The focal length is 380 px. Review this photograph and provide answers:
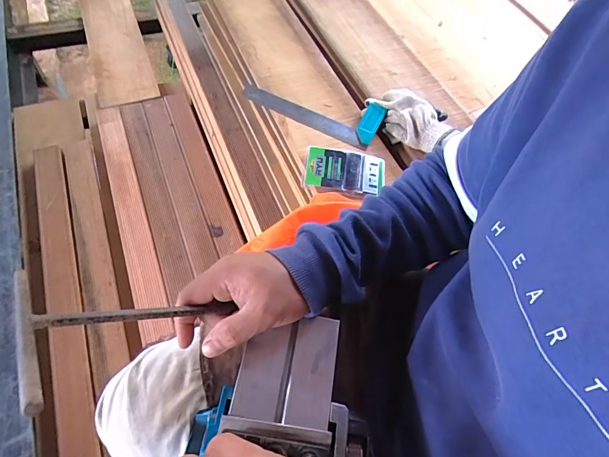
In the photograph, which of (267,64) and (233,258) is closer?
(233,258)

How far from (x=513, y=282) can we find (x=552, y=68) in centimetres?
13.6

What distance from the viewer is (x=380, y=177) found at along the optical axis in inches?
29.12

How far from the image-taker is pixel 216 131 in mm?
1078

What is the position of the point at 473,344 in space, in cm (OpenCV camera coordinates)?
(12.9, 8.8, 29.1)

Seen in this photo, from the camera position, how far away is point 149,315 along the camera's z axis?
0.294 m

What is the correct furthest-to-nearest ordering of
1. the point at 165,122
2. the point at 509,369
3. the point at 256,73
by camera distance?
the point at 165,122, the point at 256,73, the point at 509,369

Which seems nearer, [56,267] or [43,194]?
[56,267]

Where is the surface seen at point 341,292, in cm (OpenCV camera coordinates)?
(3.2, 5.6, 33.9)

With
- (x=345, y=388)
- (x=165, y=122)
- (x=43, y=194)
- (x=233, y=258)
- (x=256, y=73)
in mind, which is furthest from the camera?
(x=165, y=122)

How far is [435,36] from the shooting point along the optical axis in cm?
110.0

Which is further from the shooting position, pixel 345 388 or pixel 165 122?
pixel 165 122

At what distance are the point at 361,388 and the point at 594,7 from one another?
1.142 ft

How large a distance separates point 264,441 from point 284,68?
2.732ft

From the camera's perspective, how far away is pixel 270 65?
3.000 feet

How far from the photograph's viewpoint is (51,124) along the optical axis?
1258 mm

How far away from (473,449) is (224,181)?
947 millimetres

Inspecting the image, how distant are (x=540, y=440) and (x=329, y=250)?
191 mm

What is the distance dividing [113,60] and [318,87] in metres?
0.975

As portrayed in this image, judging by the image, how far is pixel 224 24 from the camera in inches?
43.23

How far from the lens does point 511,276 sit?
25.0 cm

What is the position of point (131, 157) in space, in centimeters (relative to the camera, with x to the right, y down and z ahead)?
(-50.6, -20.9, 112.1)

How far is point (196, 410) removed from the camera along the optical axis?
0.344 meters
